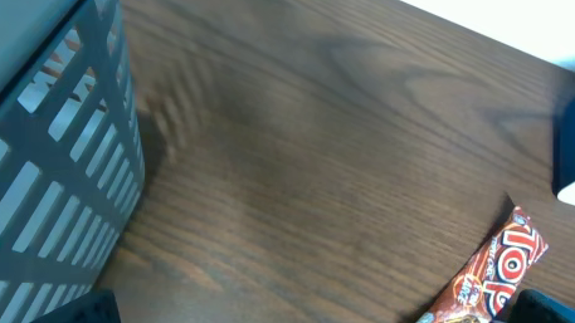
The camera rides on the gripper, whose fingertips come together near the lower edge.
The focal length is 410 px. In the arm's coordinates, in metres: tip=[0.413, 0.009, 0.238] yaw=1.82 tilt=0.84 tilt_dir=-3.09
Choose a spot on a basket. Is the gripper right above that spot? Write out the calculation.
Basket: at (27, 152)
Where the gripper would land: (240, 318)
Gap right in the picture ~ -0.088 m
Gap up in the picture ~ 0.050 m
Picture right, in the arm's axes = (cos(yaw), sin(yaw)) = (cos(1.82), sin(1.82)) = (-0.247, 0.969)
Picture up, in the arm's axes = (-sin(yaw), cos(yaw)) = (-0.969, -0.247)
Move = gap right * picture right + gap up * picture up = -0.088 * (-0.247, 0.969) + 0.050 * (-0.969, -0.247) = (-0.027, -0.098) m
Target = tip + move = (0.413, 0.009) + (-0.027, -0.098) = (0.386, -0.089) m
Length of the move = sqrt((-0.027)**2 + (-0.098)**2) = 0.102 m
Lined up (within 0.02 m)? 0.102 >= 0.02, so no
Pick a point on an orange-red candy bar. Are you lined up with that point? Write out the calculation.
Orange-red candy bar: at (480, 290)
Where the gripper would land: (240, 318)
Gap right in the picture ~ 0.198 m
Gap up in the picture ~ 0.025 m
Picture right, in the arm's axes = (cos(yaw), sin(yaw)) = (cos(1.82), sin(1.82)) = (-0.247, 0.969)
Picture up, in the arm's axes = (-sin(yaw), cos(yaw)) = (-0.969, -0.247)
Move = gap right * picture right + gap up * picture up = 0.198 * (-0.247, 0.969) + 0.025 * (-0.969, -0.247) = (-0.073, 0.186) m
Target = tip + move = (0.413, 0.009) + (-0.073, 0.186) = (0.340, 0.195) m
Length of the move = sqrt((-0.073)**2 + 0.186**2) = 0.200 m
Lined up (within 0.02 m)? 0.200 >= 0.02, so no
